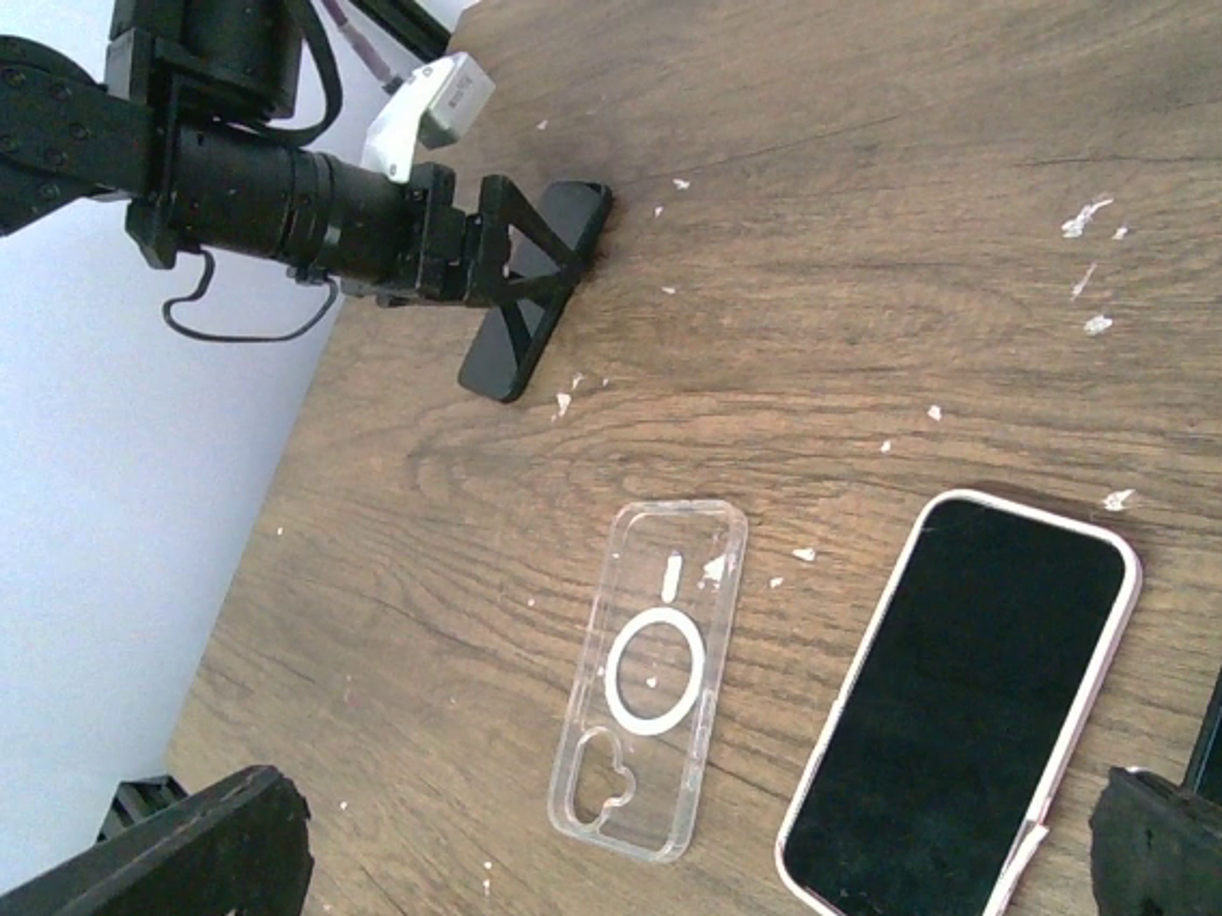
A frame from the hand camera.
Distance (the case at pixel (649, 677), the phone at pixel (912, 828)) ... 14.1 centimeters
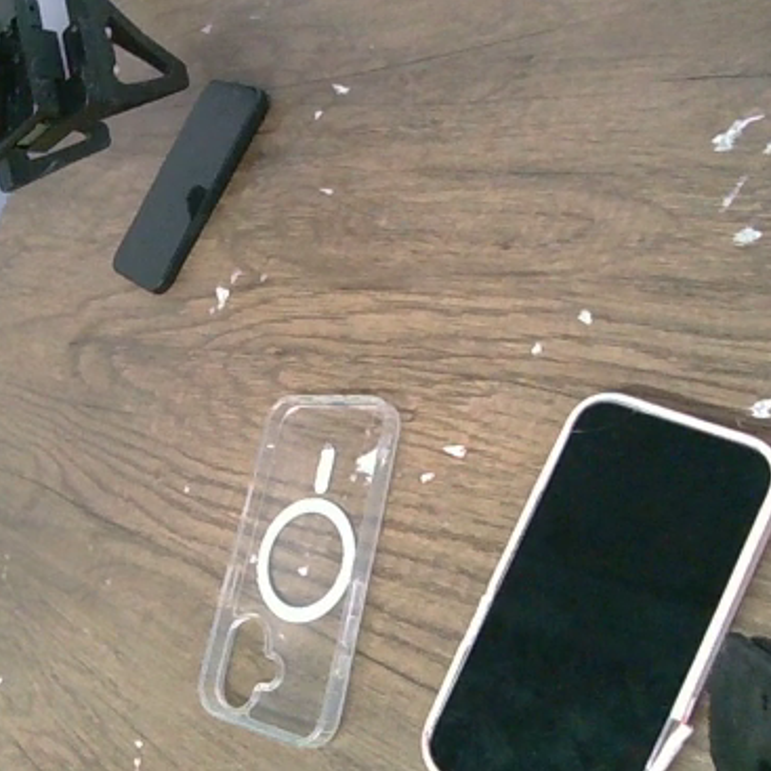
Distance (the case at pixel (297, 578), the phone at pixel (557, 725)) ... 14.0 centimeters
